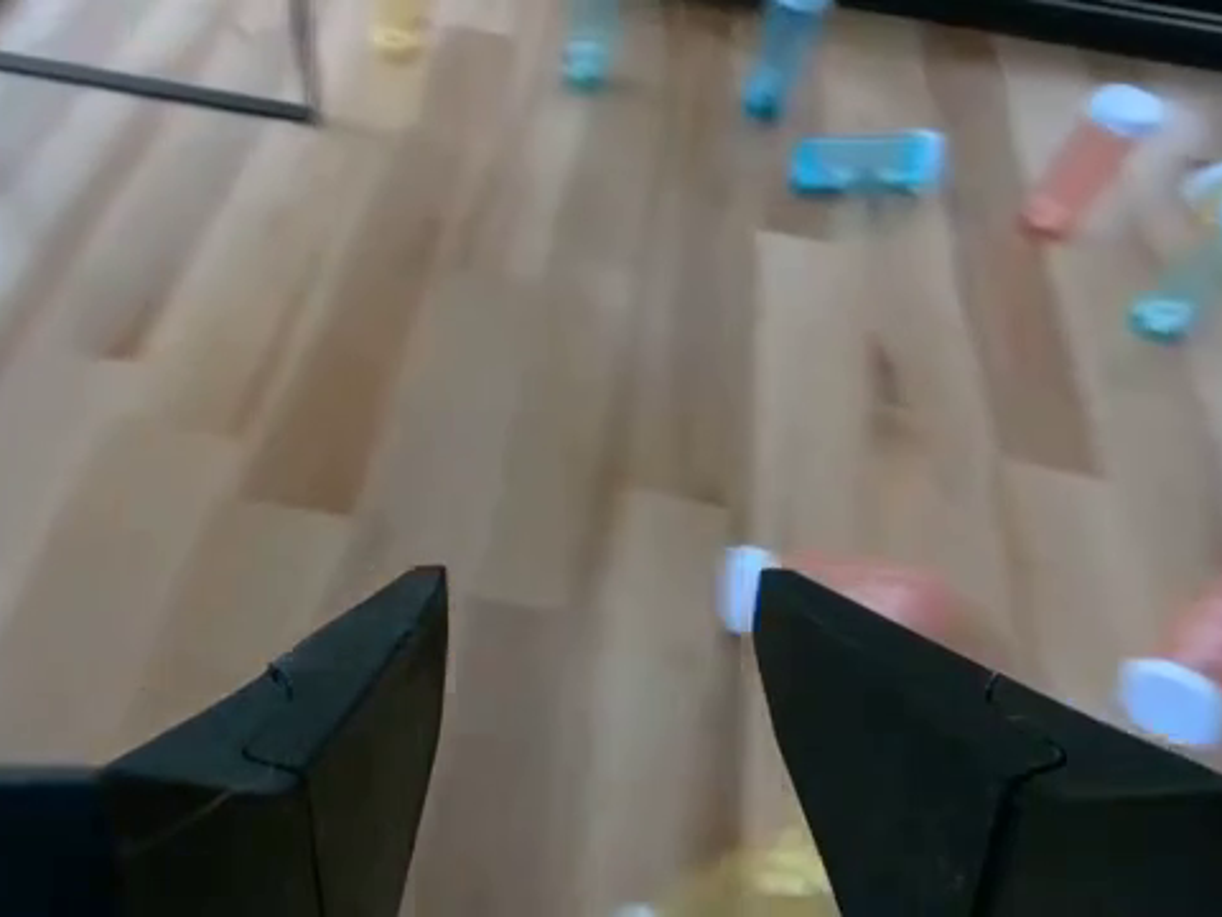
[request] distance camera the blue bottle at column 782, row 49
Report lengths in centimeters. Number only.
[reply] 37.9
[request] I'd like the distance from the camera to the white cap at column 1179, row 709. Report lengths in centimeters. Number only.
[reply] 24.1
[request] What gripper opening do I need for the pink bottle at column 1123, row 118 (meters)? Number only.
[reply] 0.027
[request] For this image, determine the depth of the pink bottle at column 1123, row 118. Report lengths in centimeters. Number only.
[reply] 32.6
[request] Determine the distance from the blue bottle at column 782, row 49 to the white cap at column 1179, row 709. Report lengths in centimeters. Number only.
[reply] 30.8
